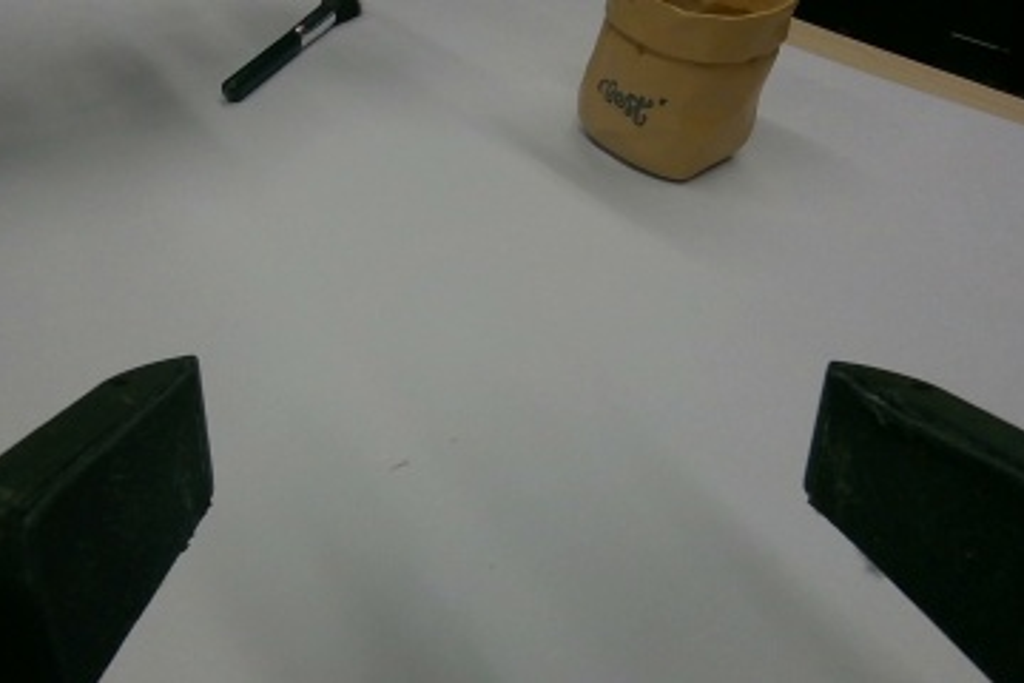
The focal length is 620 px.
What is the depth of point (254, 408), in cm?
20.4
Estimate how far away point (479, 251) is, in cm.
26.0
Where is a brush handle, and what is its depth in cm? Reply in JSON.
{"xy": [285, 49], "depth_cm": 37.9}
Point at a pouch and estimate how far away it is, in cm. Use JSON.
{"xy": [678, 86], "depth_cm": 26.2}
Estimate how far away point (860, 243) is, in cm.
26.4
